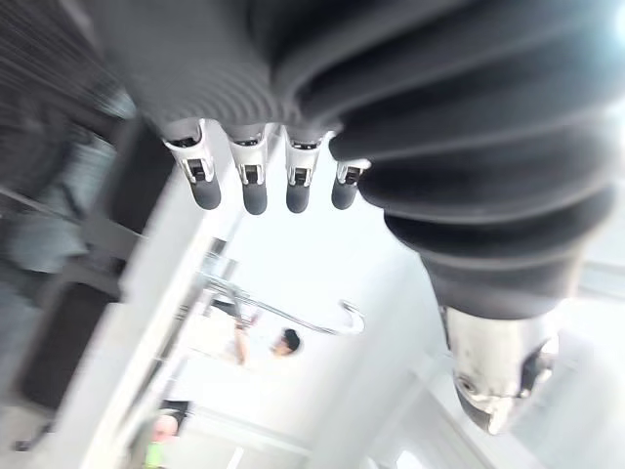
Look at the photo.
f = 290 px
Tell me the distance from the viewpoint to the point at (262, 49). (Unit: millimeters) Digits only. 61
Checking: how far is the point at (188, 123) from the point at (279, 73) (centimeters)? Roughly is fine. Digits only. 4
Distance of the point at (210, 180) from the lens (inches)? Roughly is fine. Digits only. 5
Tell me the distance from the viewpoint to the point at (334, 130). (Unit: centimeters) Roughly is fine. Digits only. 8
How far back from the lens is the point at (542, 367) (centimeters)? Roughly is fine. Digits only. 11
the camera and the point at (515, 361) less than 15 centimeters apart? Yes
